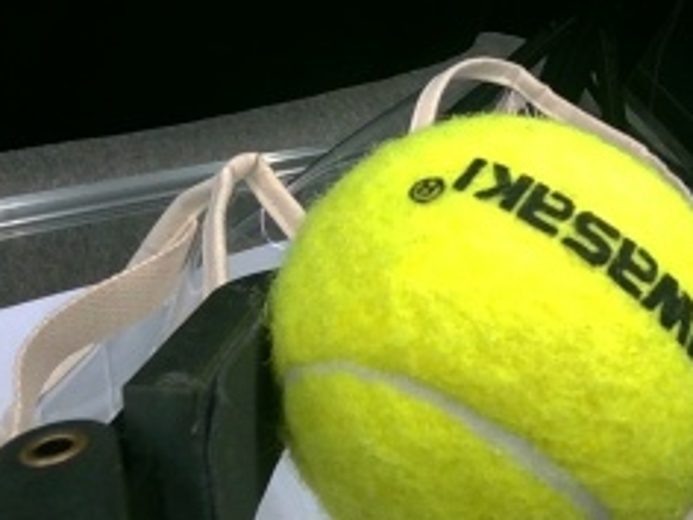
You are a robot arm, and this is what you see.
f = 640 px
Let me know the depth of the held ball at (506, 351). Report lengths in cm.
roughly 6.7cm

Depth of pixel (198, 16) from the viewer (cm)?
roughly 115.1cm

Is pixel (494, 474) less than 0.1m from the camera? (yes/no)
yes

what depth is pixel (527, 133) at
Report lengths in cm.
roughly 8.1cm

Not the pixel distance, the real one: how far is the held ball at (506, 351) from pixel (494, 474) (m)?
roughly 0.015m

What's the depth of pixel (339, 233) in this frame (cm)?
roughly 8.1cm

